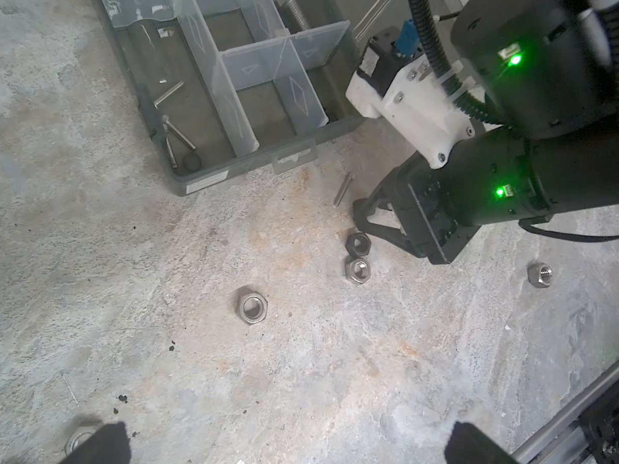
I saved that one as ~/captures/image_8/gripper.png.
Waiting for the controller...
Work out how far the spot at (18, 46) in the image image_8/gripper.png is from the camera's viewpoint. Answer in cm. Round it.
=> 25 cm
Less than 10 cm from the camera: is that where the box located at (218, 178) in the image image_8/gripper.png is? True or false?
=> False
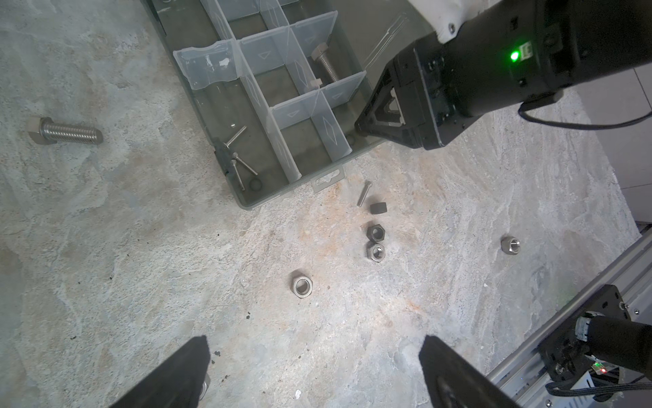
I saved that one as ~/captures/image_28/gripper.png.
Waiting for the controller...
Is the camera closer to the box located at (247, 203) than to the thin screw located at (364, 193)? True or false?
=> True
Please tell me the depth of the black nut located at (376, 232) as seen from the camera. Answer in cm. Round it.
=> 31 cm
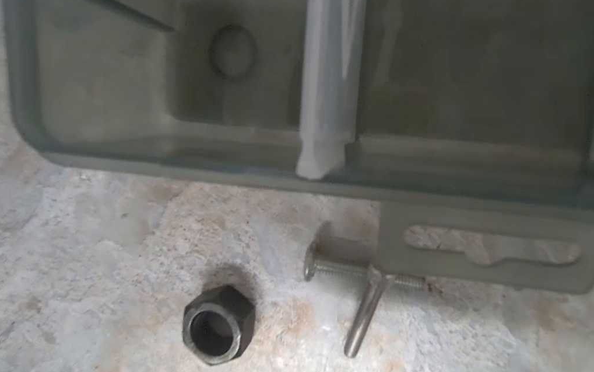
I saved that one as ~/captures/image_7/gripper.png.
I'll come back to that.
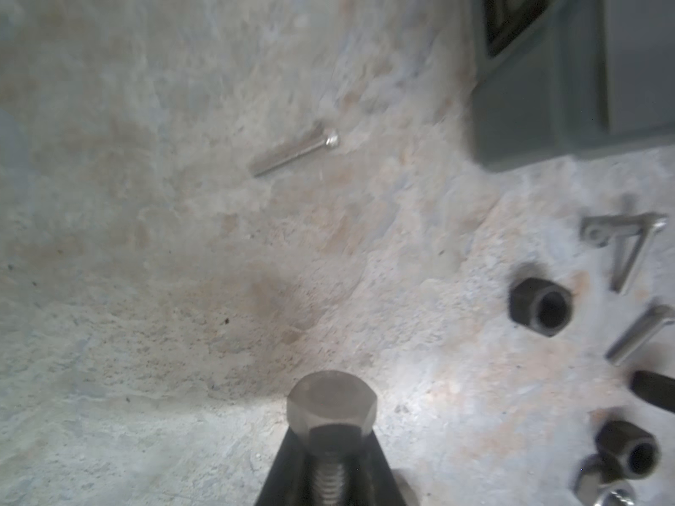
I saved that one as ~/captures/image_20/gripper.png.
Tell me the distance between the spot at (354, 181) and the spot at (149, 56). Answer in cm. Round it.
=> 8 cm
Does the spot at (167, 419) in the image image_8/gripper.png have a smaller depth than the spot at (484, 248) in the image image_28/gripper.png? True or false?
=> True
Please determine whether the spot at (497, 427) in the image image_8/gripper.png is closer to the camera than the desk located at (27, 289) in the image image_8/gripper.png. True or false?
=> False
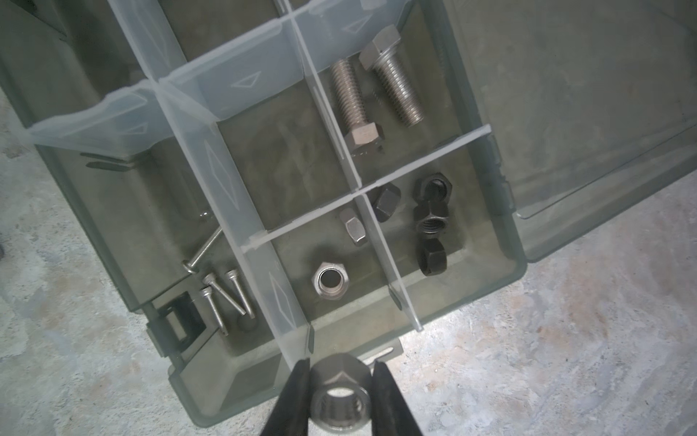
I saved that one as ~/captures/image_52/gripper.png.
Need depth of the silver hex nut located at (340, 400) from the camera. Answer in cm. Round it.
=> 9 cm
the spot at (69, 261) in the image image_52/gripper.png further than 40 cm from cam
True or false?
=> False
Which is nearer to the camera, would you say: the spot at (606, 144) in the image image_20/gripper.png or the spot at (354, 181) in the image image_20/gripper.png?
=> The spot at (606, 144) in the image image_20/gripper.png
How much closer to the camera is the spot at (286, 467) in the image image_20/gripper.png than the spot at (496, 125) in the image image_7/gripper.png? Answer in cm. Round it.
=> 5 cm
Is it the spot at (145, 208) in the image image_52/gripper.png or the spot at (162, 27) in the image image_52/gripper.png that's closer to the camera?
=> The spot at (162, 27) in the image image_52/gripper.png
